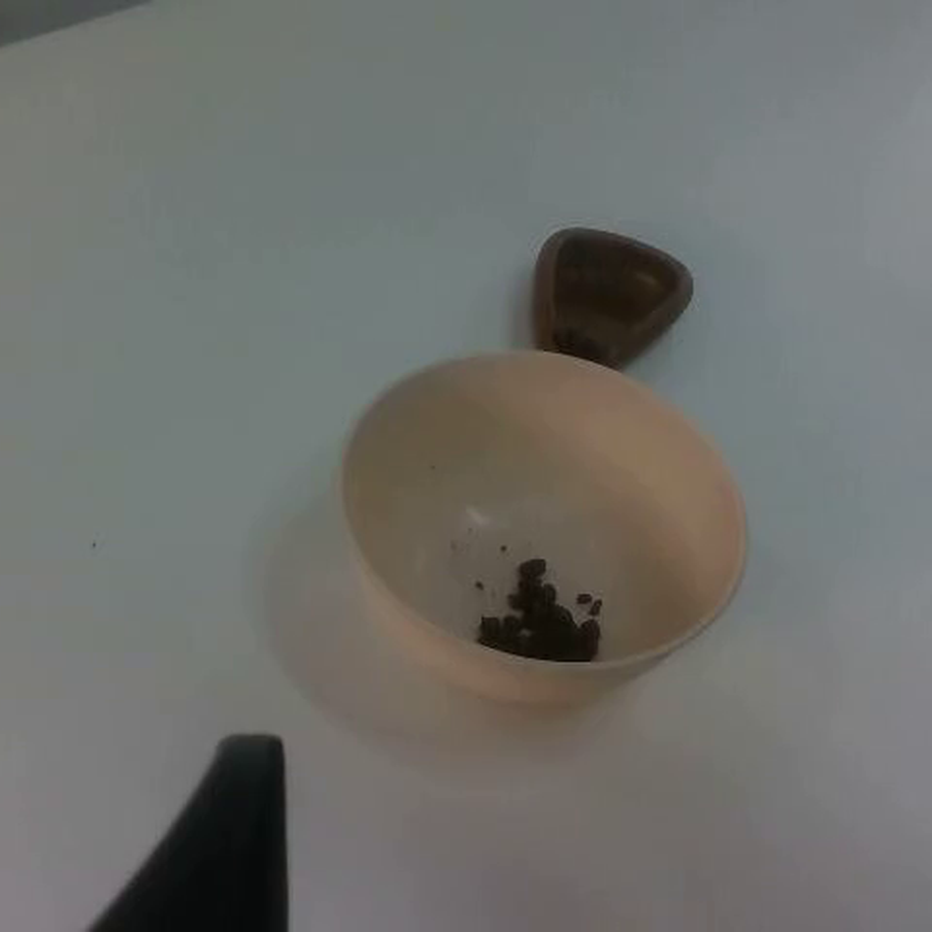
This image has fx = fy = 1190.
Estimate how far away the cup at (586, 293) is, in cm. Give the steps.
Physical size ≈ 7.2 cm
Edge pixels: (533, 279), (679, 318)
Apparent size = √((679 − 533)² + (318 − 279)²) = 151 px
Depth = focal length × physical size / apparent size = 1190 × 7.2 / 151 = 56.7 cm
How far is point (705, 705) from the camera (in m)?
0.449
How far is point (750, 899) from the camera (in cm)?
40.2
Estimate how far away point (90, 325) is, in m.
0.570
